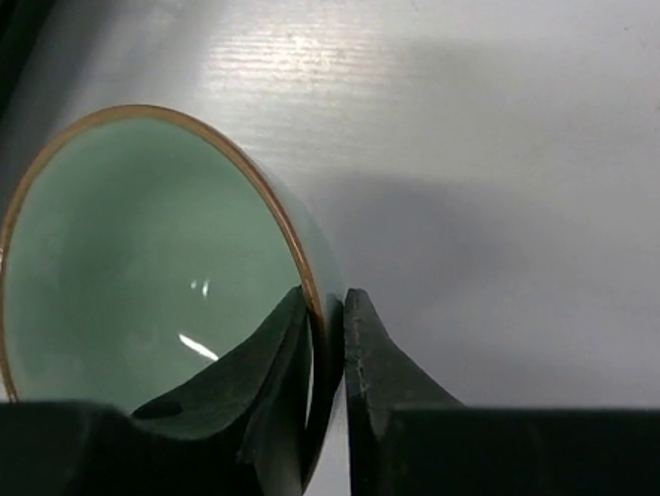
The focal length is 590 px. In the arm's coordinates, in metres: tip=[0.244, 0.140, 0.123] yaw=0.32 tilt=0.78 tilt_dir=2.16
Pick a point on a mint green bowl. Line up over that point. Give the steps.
Mint green bowl: at (150, 245)
Going straight down, the gripper lands at: (328, 302)
Offset right in the picture ≈ -0.068 m
Offset up in the picture ≈ 0.009 m
Picture right, in the arm's axes = (cos(yaw), sin(yaw)) = (cos(0.32), sin(0.32)) = (0.949, 0.315)
Picture up, in the arm's axes = (-sin(yaw), cos(yaw)) = (-0.315, 0.949)
Move = offset right · picture right + offset up · picture up = -0.068 · (0.949, 0.315) + 0.009 · (-0.315, 0.949) = (-0.067, -0.013) m
Target = tip + move = (0.244, 0.140) + (-0.067, -0.013) = (0.177, 0.127) m
Distance to move = √((-0.067)² + (-0.013)²) = 0.068 m
Lined up to begin with (within 0.02 m)? 0.068 ≥ 0.02, so no
